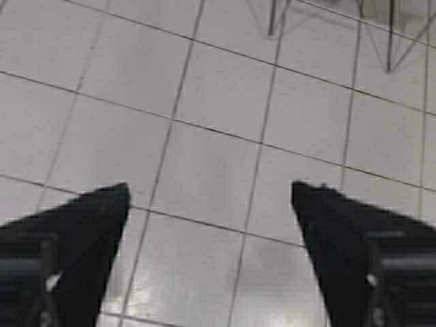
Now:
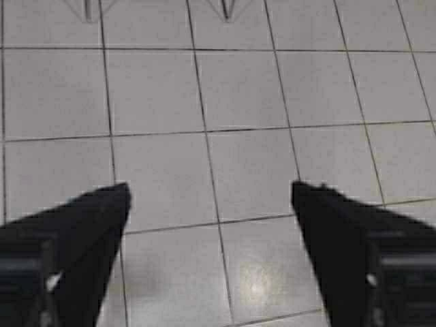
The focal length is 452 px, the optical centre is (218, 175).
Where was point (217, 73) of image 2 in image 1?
[368, 117]
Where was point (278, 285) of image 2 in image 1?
out of view
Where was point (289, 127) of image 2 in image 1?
[421, 186]
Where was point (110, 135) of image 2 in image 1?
[261, 143]
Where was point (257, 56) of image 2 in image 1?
[407, 112]
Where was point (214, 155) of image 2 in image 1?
[346, 190]
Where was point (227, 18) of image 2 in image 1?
[389, 70]
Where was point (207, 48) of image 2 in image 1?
[364, 91]
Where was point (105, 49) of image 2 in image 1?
[277, 66]
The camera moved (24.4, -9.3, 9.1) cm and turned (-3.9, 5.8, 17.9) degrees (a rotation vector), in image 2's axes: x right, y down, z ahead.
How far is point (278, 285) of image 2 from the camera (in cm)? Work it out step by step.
Match in image 1: out of view, so can't triangulate
Estimated depth ≈ 125.5 cm
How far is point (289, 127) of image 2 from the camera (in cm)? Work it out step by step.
Match in image 1: (421, 186)
Lens distortion: small
Corrected for the turn = (421, 186) rotated by (3.9, -5.8, -17.9) degrees = (359, 102)
Disparity in x = 359 − 289 = 70 px
Pixels from centre = 359 − 218 = 141 px
Depth = (focal length × move right − pixels from centre × move ahead) ÷ disparity = (452 × 24.4 − 141 × 9.1) ÷ 70 = (11028.8 − 1283.1) ÷ 70 = 9745.7 ÷ 70 = 139.2 cm
